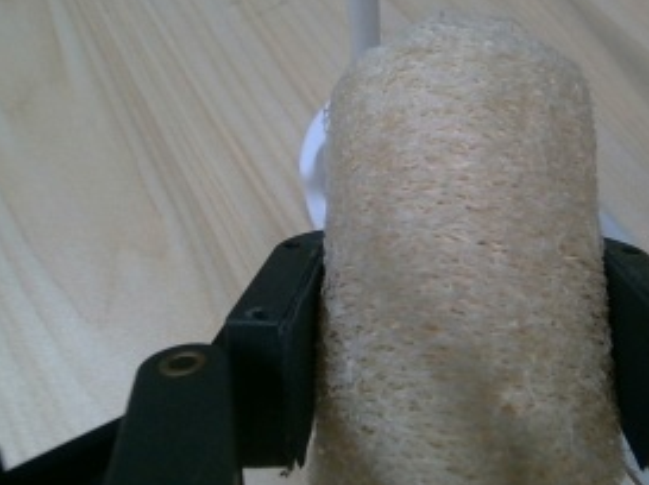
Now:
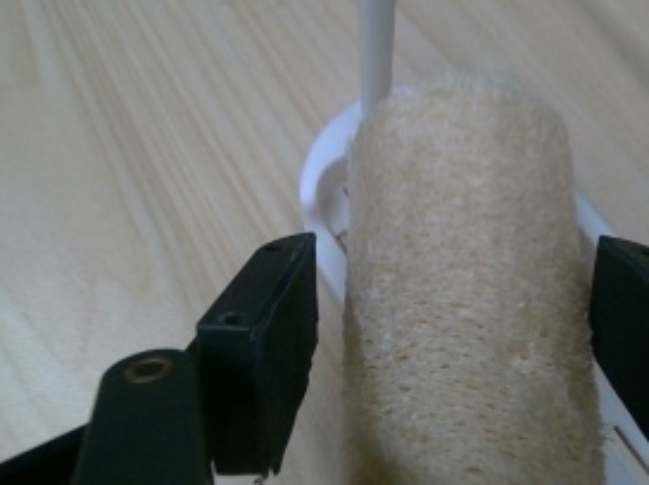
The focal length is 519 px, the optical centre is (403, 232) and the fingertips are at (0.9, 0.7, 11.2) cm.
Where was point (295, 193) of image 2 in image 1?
[296, 169]
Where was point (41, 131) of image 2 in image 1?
[69, 121]
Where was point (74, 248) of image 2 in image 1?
[99, 222]
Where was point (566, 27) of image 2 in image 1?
[548, 15]
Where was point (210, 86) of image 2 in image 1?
[219, 77]
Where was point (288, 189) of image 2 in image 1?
[291, 166]
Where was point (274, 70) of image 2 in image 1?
[277, 61]
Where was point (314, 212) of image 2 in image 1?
[313, 183]
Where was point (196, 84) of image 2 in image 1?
[206, 76]
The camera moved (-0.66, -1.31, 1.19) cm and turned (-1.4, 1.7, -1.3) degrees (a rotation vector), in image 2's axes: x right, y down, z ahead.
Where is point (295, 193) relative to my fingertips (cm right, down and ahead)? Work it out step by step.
Same point in image 1: (296, 169)
Lens distortion: small
With the camera's turn undone = (296, 169) rotated by (1.4, -1.7, 1.3) degrees = (281, 153)
Parallax in y = 153 - 193 = -40 px
Pixels from centre = 153 - 232 = -79 px
Depth = (focal length * move down - pixels from centre * move ahead) / parallax = (519 * (-1.31) - (-79) * 1.19) / (-40) = (-679.89 - (-94.01)) / (-40) = -585.88 / (-40) = 14.6 cm
Right of the camera = (x - centre x) * depth / focal length = (295 - 403) * 14.6 / 519 = -3.0 cm
Down from the camera = (y - centre y) * depth / focal length = (193 - 232) * 14.6 / 519 = -1.1 cm
Offset = (right, down, depth) - fingertips = (-3.0, -1.1, 14.6) - (0.9, 0.7, 11.2) = (-3.9, -1.8, 3.4) cm
Between the fingers? no
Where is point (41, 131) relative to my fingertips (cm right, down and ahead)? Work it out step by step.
Same point in image 1: (69, 121)
Lens distortion: small
With the camera's turn undone = (69, 121) rotated by (1.4, -1.7, 1.3) degrees = (48, 97)
Parallax in y = 97 - 131 = -34 px
Pixels from centre = 97 - 232 = -135 px
Depth = (focal length * move down - pixels from centre * move ahead) / parallax = (519 * (-1.31) - (-135) * 1.19) / (-34) = (-679.89 - (-160.65)) / (-34) = -519.24 / (-34) = 15.3 cm
Right of the camera = (x - centre x) * depth / focal length = (41 - 403) * 15.3 / 519 = -10.7 cm
Down from the camera = (y - centre y) * depth / focal length = (131 - 232) * 15.3 / 519 = -3.0 cm
Offset = (right, down, depth) - fingertips = (-10.7, -3.0, 15.3) - (0.9, 0.7, 11.2) = (-11.6, -3.7, 4.1) cm
Between the fingers? no
